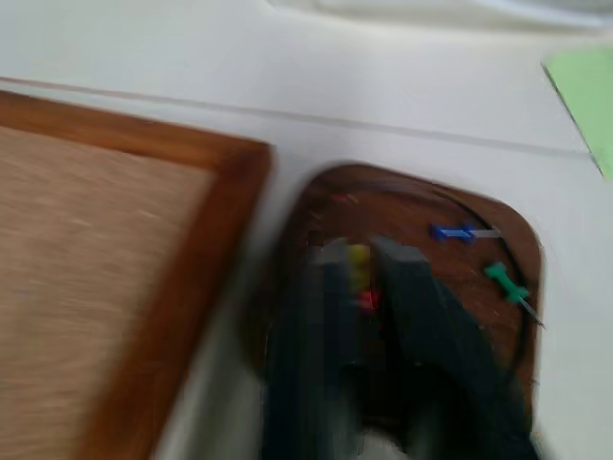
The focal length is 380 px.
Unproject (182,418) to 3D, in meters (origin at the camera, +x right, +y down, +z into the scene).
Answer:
(-0.036, 0.054, 0.109)

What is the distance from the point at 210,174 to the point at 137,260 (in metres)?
0.044

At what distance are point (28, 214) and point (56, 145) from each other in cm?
3.5

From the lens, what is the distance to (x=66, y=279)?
5.07 inches

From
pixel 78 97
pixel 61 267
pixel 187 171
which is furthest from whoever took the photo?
pixel 78 97

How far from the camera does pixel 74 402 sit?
110mm

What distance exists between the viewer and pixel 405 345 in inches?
2.37

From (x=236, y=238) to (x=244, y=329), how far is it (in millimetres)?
33

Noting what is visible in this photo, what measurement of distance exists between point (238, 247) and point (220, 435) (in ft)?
0.198

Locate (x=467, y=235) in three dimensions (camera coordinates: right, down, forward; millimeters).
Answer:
(58, 2, 138)

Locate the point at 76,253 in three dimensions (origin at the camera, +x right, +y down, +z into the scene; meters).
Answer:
(-0.082, 0.008, 0.134)

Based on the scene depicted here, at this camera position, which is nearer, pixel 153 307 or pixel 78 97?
pixel 153 307

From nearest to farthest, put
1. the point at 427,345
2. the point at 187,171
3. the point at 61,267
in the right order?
the point at 427,345 → the point at 61,267 → the point at 187,171

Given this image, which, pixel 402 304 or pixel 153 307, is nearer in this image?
pixel 402 304

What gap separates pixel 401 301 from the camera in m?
0.068

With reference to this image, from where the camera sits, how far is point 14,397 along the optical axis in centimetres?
11.0

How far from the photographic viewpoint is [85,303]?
4.91 inches

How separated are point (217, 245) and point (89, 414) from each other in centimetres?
6.3

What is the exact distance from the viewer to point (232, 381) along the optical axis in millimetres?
116

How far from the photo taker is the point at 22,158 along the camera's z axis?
0.509 feet

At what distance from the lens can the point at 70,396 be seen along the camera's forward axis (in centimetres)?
11.0

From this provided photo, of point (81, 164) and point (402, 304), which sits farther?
point (81, 164)

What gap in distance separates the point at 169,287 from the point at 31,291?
4.7 centimetres
